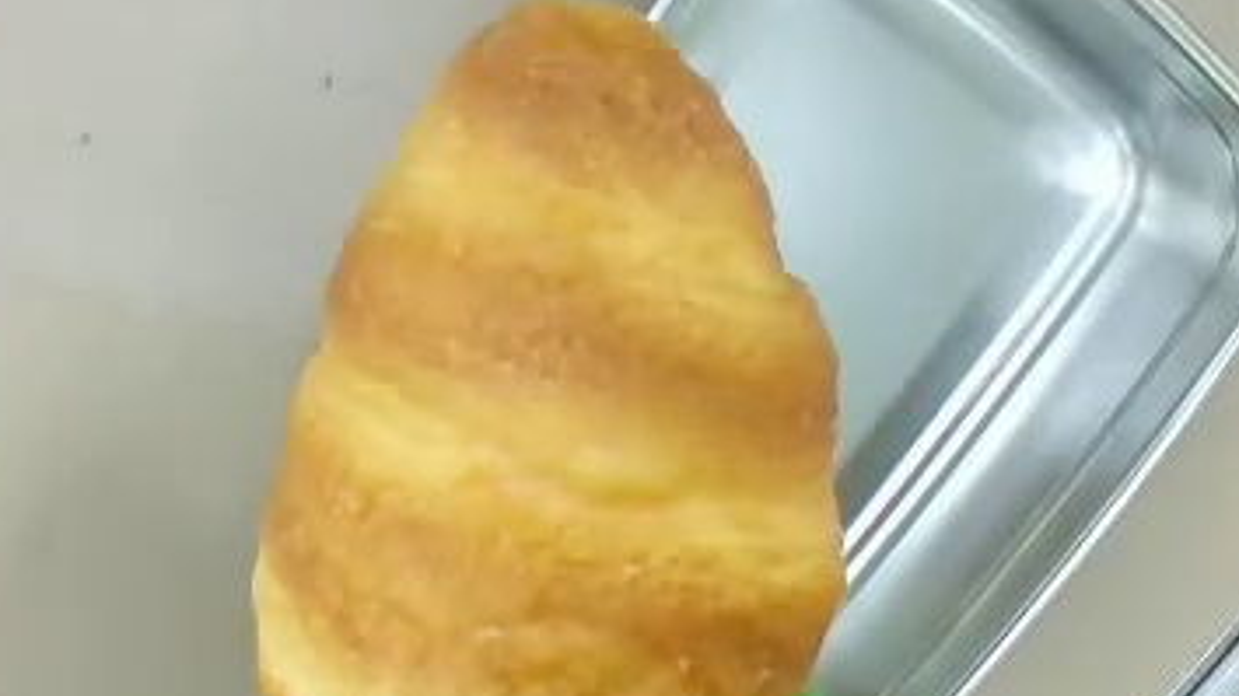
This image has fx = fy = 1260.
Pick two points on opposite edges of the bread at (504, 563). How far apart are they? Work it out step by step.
Physical size ≈ 5.5 cm
Edges: (257, 563), (845, 563)
Size in pixels = 845 - 257 = 588 px
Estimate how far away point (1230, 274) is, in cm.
21.6
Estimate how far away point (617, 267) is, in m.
0.103
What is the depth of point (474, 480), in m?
0.105
